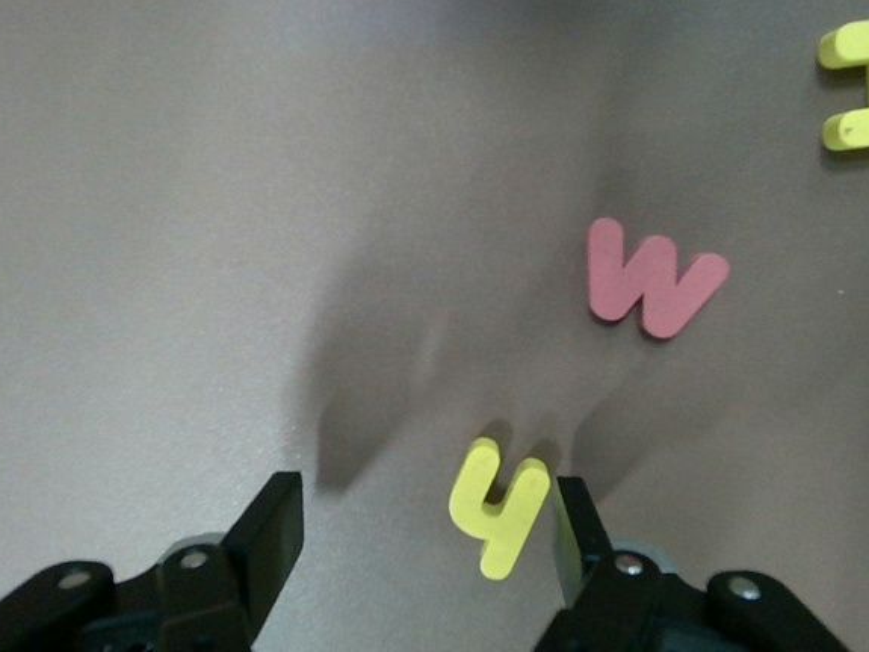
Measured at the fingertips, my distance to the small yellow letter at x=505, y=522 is 2.3 cm.
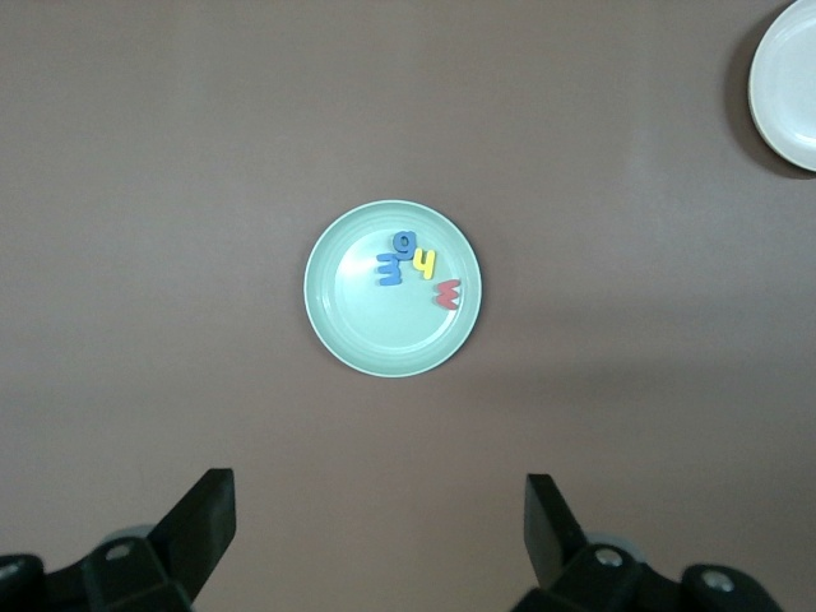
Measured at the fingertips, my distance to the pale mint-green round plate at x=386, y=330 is 41.7 cm.
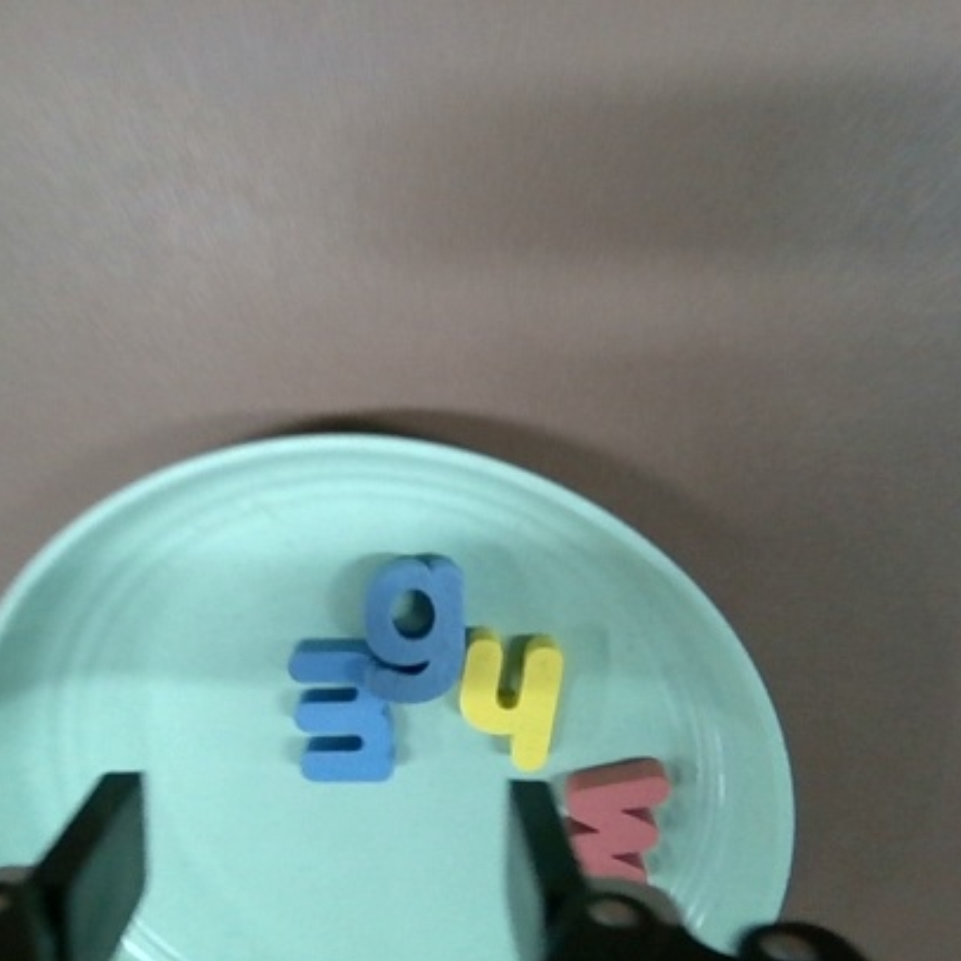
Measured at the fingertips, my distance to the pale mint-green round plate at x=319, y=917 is 10.4 cm.
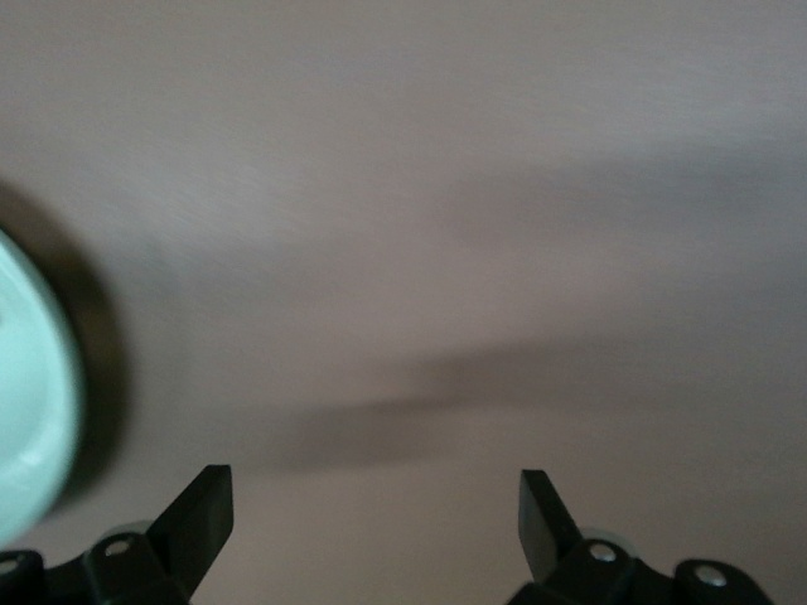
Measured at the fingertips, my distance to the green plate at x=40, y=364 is 18.6 cm.
